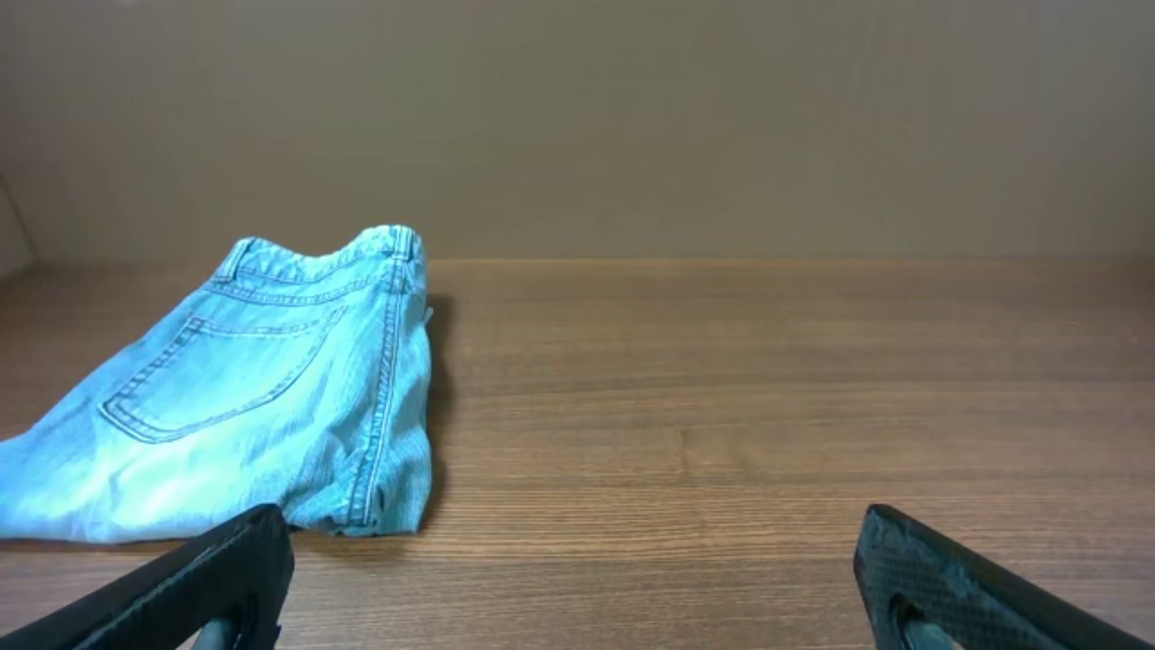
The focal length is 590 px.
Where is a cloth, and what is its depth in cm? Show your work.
Pixel: (255, 407)
Endpoints: (73, 390), (429, 378)
Size in the image = sqrt((429 - 73)^2 + (390 - 378)^2) = 356 px
Actual size: about 21.9 cm
Distance = focal length * actual size / size in the image = 590 * 21.9 / 356 = 36.3 cm
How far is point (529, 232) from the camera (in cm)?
61.1
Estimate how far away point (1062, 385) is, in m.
0.435
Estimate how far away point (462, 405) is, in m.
0.406
